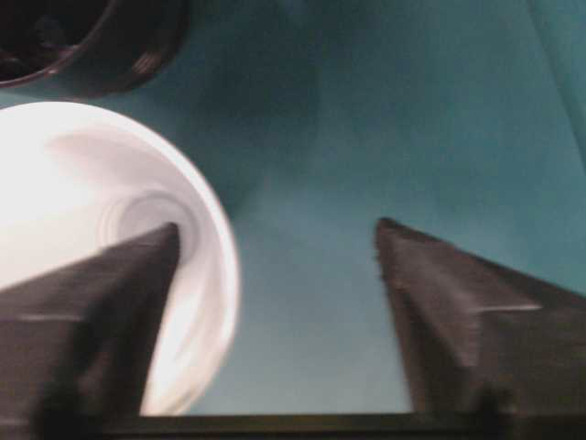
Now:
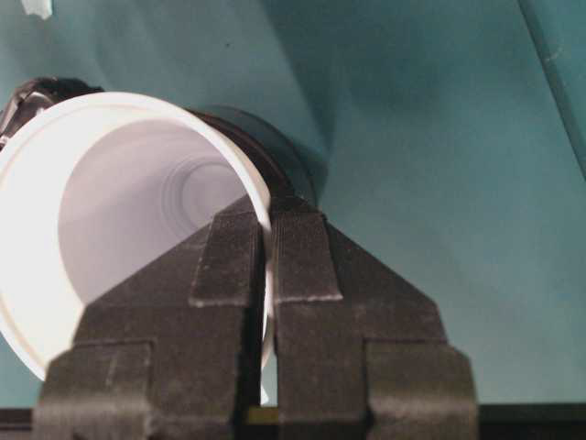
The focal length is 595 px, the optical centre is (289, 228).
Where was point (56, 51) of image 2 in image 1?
out of view
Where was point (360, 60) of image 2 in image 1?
out of view
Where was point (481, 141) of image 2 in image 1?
out of view
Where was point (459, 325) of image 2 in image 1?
[400, 182]
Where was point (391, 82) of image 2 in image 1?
out of view
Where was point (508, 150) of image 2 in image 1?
out of view
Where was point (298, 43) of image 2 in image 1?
out of view
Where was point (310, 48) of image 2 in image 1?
out of view
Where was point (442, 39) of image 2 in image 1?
out of view
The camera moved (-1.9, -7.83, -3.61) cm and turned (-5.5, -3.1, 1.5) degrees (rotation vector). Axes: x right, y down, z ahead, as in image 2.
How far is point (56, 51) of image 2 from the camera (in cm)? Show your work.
Match in image 1: out of view, so can't triangulate
Estimated depth ≈ 22.0 cm
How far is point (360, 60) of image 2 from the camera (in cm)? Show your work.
Match in image 1: out of view, so can't triangulate
Estimated depth ≈ 22.2 cm
